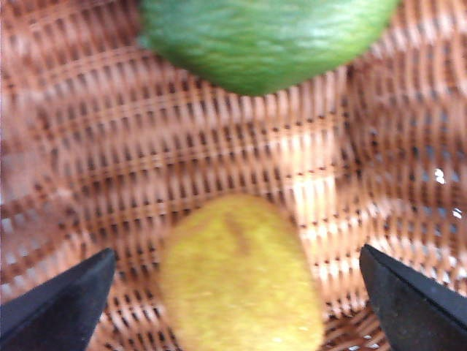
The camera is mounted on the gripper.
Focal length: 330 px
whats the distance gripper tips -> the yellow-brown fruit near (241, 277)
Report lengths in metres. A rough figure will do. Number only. 0.02
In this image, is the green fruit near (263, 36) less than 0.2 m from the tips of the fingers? Yep
